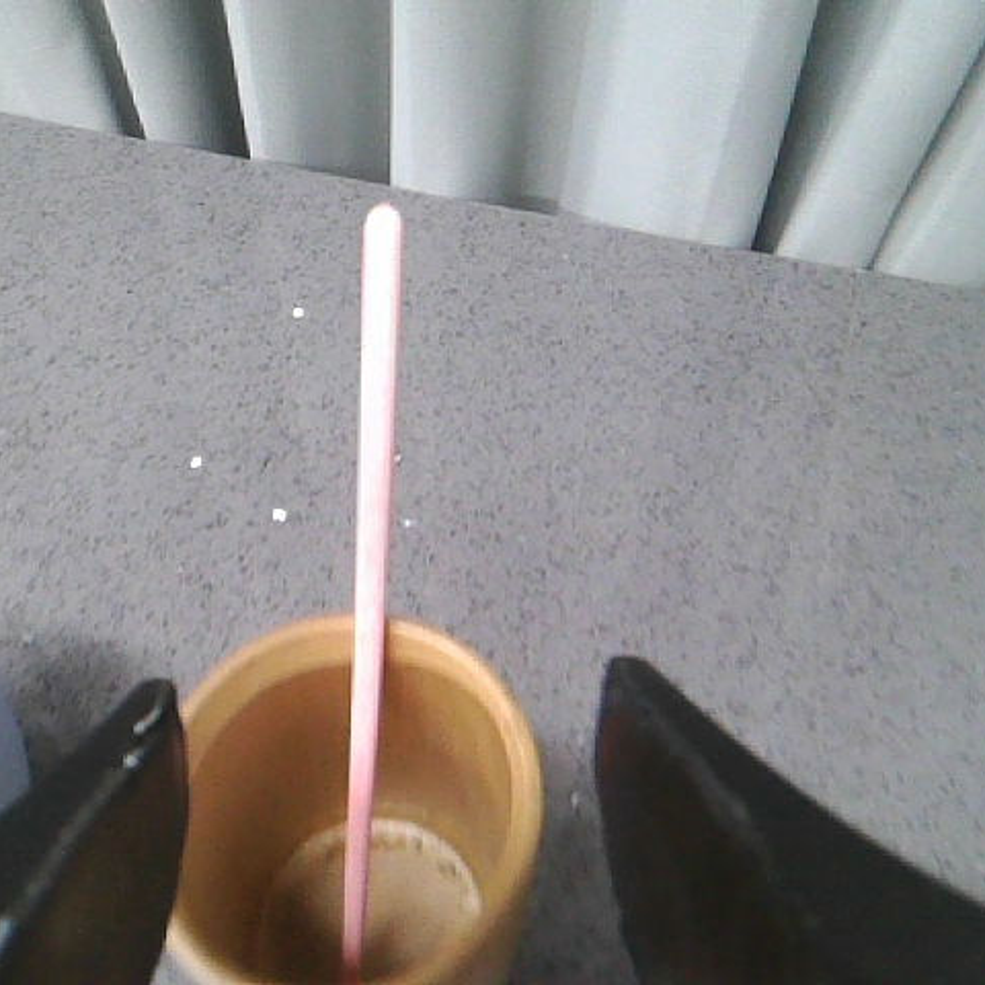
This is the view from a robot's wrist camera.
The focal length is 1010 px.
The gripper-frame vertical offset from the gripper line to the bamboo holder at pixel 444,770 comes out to 4 inches down.
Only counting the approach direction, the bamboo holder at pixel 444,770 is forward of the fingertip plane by 5 inches.
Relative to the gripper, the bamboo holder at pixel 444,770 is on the right.
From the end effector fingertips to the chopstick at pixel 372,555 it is 4 inches.
